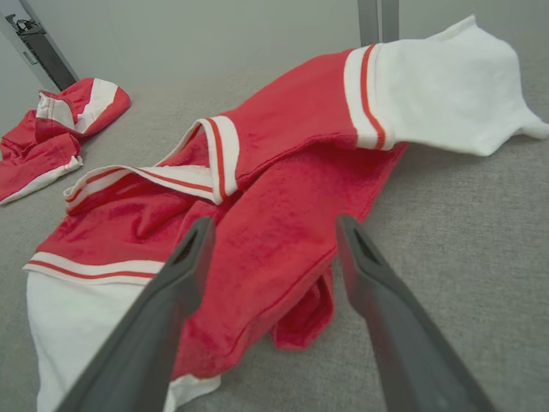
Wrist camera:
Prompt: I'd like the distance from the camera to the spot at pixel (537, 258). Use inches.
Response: 5.5 in

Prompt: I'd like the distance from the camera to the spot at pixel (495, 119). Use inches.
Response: 7.1 in

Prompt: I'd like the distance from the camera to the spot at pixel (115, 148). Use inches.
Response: 13.5 in

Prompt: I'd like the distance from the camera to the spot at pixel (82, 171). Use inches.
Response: 12.9 in

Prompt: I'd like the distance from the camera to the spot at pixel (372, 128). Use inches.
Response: 6.0 in

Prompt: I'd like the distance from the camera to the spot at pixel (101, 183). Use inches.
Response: 8.9 in

